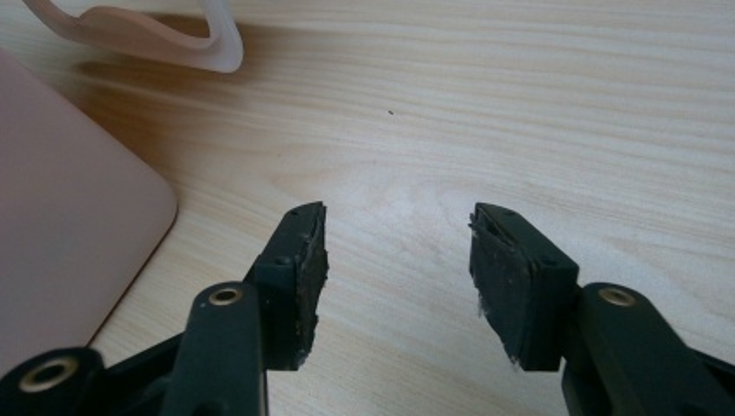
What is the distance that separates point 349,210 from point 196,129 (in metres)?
0.122

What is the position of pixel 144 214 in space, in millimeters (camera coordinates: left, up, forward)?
(107, -3, 181)

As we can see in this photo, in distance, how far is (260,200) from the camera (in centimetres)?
19.6

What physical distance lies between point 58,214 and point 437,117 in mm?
172

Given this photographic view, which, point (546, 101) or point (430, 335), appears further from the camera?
point (546, 101)

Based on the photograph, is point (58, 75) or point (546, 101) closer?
point (546, 101)

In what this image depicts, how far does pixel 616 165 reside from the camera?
161mm

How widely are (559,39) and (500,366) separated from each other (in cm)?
17.1

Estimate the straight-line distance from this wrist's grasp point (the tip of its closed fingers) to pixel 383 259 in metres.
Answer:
0.055

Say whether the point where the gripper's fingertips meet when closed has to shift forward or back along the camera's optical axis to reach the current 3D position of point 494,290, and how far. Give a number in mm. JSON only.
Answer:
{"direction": "back", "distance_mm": 23}

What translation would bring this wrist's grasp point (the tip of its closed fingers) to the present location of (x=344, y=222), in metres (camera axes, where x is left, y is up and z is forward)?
(0.020, -0.001, 0.066)

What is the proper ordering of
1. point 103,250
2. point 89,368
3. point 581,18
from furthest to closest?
1. point 581,18
2. point 103,250
3. point 89,368

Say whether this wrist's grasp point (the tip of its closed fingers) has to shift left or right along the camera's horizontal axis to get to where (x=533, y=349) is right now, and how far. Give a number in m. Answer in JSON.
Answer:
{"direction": "right", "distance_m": 0.025}

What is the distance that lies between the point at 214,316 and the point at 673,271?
157 mm

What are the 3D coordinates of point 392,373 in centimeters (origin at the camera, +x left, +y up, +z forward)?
(-1.0, -6.3, 14.3)

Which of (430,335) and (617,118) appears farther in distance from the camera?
(617,118)

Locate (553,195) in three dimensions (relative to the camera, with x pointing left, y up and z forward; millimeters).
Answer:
(-80, 5, 161)

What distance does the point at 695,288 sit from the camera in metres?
0.133

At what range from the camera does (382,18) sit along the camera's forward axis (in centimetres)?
24.3

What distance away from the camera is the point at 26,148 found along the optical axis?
0.433 feet

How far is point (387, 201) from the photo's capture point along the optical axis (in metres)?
0.179

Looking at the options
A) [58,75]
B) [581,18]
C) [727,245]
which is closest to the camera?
[727,245]

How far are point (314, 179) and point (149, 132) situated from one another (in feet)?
0.421

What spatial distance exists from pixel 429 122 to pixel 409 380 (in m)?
0.123

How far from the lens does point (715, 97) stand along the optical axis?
6.49 inches

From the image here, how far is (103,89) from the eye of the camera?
27.9 centimetres

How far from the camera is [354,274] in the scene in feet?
0.542
